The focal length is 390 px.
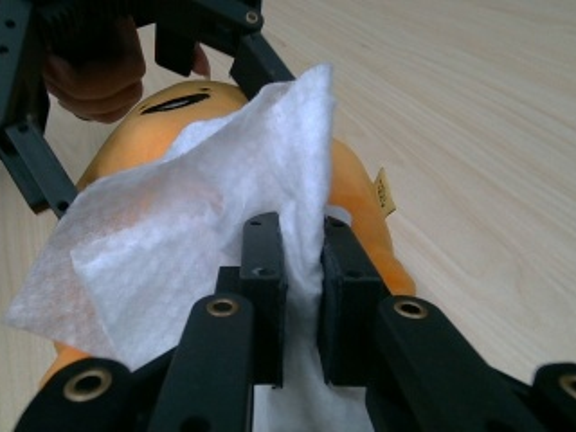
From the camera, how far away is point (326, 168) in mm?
99

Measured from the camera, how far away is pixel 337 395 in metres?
0.083

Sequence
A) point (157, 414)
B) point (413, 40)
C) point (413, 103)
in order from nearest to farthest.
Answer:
point (157, 414), point (413, 103), point (413, 40)

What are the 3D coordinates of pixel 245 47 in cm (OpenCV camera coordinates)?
(-1.7, -6.6, 15.1)

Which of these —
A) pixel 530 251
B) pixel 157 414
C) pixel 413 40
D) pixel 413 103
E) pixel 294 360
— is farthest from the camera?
pixel 413 40

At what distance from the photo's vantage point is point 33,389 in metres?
0.171

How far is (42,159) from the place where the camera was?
11.2 cm

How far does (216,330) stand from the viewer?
0.200 feet

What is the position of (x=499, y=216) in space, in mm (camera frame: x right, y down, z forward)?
(115, 1, 224)

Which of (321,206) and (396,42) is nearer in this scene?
(321,206)

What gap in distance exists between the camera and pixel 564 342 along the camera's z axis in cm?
17.4

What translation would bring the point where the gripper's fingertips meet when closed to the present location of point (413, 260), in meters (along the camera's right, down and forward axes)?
(0.065, 0.016, 0.095)

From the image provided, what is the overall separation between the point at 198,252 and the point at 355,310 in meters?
0.045

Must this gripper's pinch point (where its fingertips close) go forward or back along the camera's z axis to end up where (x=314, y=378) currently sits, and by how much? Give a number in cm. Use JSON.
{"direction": "back", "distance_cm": 2.8}

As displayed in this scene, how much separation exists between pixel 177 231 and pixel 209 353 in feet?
0.165

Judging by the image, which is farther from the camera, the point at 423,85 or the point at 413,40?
the point at 413,40

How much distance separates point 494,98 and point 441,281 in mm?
176

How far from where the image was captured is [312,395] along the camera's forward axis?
0.275 ft

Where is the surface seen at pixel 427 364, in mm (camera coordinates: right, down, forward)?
(19, 21, 56)

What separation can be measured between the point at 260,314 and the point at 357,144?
220 millimetres

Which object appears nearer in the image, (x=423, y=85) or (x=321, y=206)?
(x=321, y=206)

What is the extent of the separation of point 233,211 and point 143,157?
41 millimetres

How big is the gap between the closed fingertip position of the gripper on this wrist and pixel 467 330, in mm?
114

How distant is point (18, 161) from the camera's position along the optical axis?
0.113 meters

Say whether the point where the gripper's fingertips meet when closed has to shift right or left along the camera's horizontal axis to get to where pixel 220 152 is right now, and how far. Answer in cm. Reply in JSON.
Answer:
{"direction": "left", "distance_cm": 1.8}

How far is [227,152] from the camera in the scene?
0.358 feet

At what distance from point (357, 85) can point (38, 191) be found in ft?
0.901
